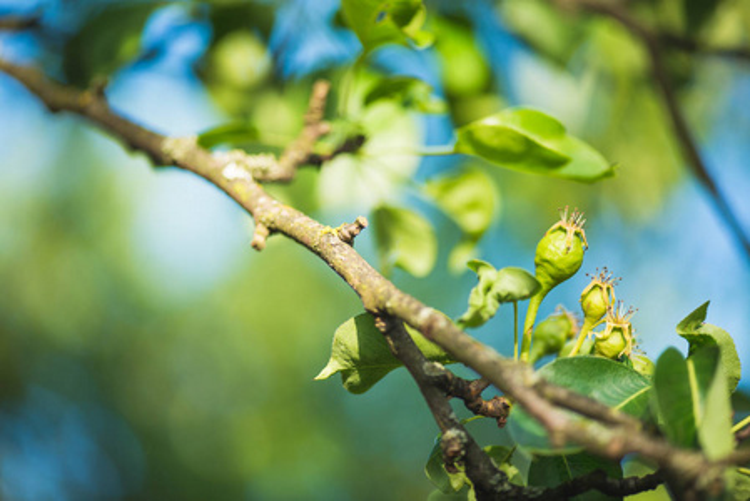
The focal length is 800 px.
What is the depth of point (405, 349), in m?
0.187
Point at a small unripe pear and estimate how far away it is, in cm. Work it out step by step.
Location: (560, 251)
Endpoints: (545, 289), (577, 211)
Size in the image = sqrt((577 - 545)**2 + (289 - 211)**2) = 84 px
Physical size ~ 2.3 cm
Distance from the camera = focal length * physical size / size in the image = 800 * 2.3 / 84 = 21.9 cm
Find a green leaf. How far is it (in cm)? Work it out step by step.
Location: (532, 146)
Endpoints: (458, 129), (612, 167)
Size in the image = sqrt((612 - 458)**2 + (167 - 129)**2) = 159 px
Physical size ~ 5.1 cm
Distance from the camera = focal length * physical size / size in the image = 800 * 5.1 / 159 = 25.7 cm
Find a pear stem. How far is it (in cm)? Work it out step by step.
Location: (530, 323)
Endpoints: (521, 361), (542, 289)
Size in the image = sqrt((542 - 521)**2 + (361 - 289)**2) = 75 px
Physical size ~ 2.1 cm
Distance from the camera = focal length * physical size / size in the image = 800 * 2.1 / 75 = 22.4 cm
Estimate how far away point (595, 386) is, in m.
0.191
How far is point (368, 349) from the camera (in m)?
0.203
